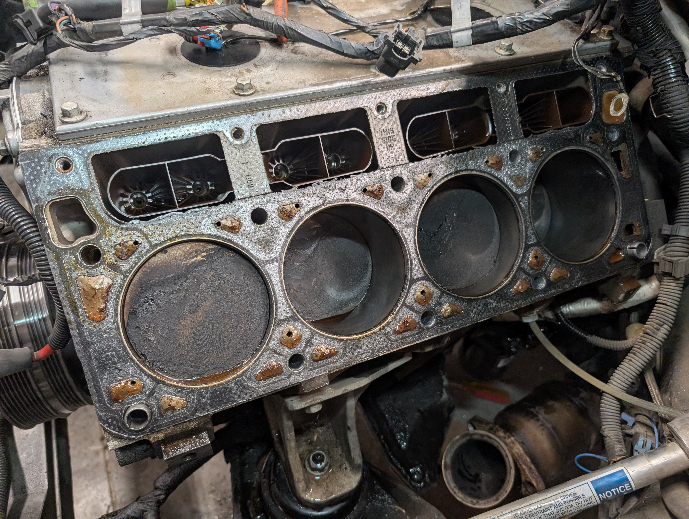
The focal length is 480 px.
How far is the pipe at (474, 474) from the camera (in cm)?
51.8
